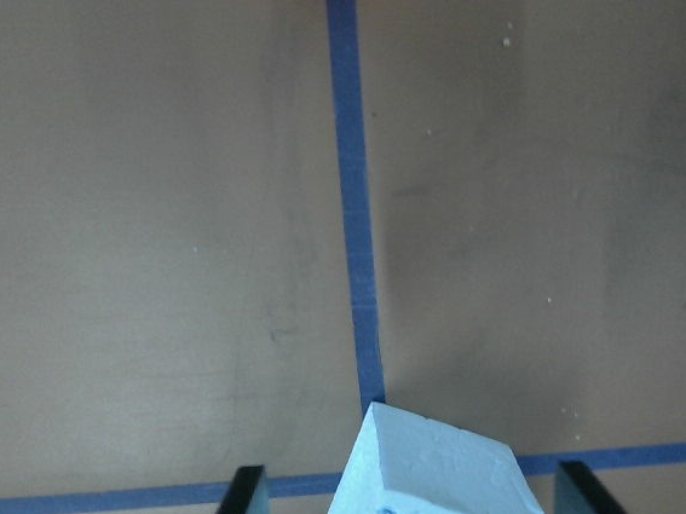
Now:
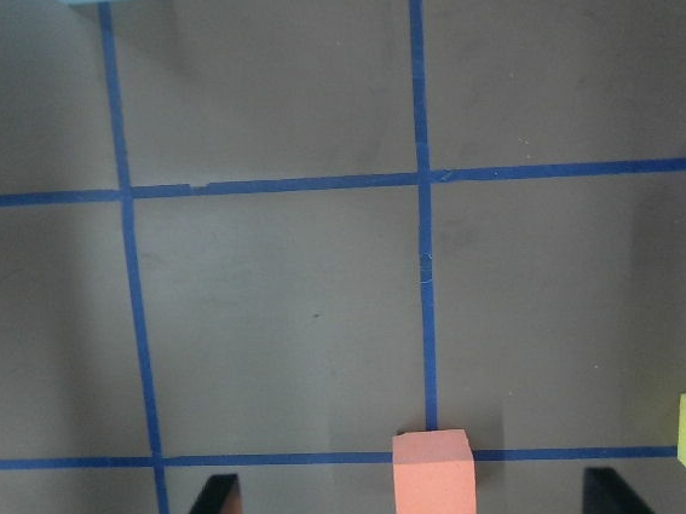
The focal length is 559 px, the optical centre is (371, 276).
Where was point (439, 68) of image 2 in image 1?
[403, 288]
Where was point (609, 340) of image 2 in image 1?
out of view
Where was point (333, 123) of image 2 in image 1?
[197, 394]
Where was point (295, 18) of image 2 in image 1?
[96, 198]
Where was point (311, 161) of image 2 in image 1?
[161, 459]
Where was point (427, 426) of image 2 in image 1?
out of view
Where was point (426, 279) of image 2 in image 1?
out of view
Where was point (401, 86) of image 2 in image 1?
[327, 323]
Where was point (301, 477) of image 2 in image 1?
out of view
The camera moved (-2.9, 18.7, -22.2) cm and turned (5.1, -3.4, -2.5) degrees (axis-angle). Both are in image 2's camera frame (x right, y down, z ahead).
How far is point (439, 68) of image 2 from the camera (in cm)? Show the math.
Same point in image 1: (403, 288)
Lens distortion: small
With the camera's turn undone = (403, 288) rotated by (-5.1, 3.4, 2.5) degrees = (435, 340)
Shift in y = 340 - 68 = 272 px
Pixels from centre = 340 - 276 = 64 px
Depth = (focal length * move down - pixels from centre * move ahead) / shift = (559 * 18.7 - 64 * (-22.2)) / 272 = (10453.3 - (-1420.8)) / 272 = 11874.1 / 272 = 43.7 cm
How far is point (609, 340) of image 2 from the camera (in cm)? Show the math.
Same point in image 1: out of view, so can't triangulate
Estimated depth: about 46.5 cm
